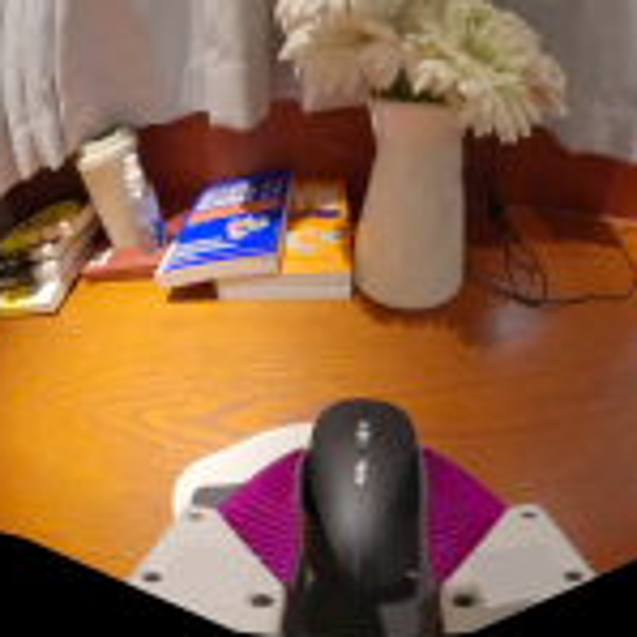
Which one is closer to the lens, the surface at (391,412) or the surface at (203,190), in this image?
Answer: surface at (391,412)
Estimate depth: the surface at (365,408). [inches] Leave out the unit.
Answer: 5.8
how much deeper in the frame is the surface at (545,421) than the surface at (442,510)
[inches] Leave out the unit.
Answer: 7.2
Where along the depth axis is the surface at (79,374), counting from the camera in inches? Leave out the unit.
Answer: 14.1
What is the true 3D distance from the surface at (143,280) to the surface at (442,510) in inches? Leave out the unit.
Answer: 18.3
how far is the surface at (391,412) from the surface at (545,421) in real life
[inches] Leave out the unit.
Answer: 9.0
